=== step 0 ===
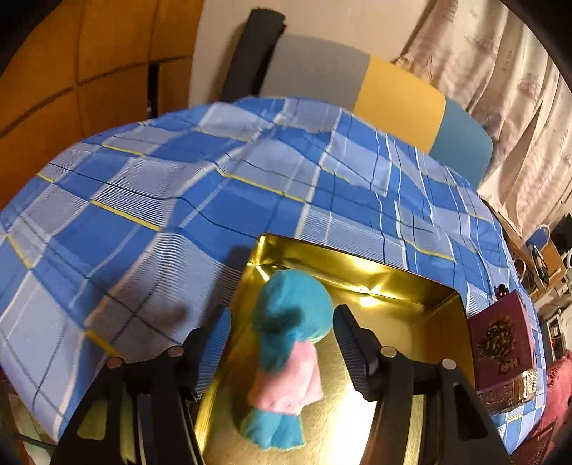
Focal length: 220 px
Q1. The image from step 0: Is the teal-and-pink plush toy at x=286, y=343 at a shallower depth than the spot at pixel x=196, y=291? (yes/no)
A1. Yes

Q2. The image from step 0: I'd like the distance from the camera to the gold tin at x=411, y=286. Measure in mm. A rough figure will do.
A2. Close to 237 millimetres.

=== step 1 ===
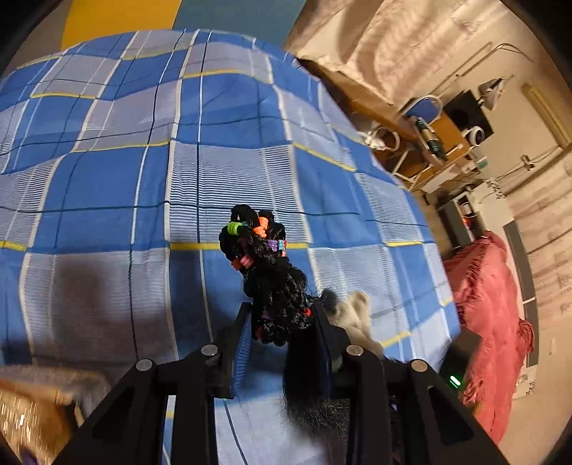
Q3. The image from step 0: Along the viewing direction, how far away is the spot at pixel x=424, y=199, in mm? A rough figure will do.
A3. It's roughly 518 millimetres from the lens.

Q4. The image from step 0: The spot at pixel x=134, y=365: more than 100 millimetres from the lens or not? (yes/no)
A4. No

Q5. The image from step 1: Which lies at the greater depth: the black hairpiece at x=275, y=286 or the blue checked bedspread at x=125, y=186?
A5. The blue checked bedspread, it's more distant.

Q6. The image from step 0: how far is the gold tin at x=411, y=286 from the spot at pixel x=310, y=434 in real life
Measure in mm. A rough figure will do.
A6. Straight line: 203 millimetres.

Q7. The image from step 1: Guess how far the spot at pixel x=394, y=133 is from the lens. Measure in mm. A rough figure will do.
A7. Somewhere near 764 millimetres.

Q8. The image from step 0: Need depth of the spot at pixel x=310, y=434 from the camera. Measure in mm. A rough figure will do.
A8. 146 millimetres.

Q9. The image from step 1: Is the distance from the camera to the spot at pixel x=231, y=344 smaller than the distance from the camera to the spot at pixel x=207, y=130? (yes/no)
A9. Yes

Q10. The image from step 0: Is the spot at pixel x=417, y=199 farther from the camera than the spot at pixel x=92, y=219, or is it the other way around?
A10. The farther one is the spot at pixel x=417, y=199.

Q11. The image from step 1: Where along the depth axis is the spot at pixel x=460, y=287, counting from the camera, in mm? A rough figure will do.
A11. Estimated at 671 millimetres.

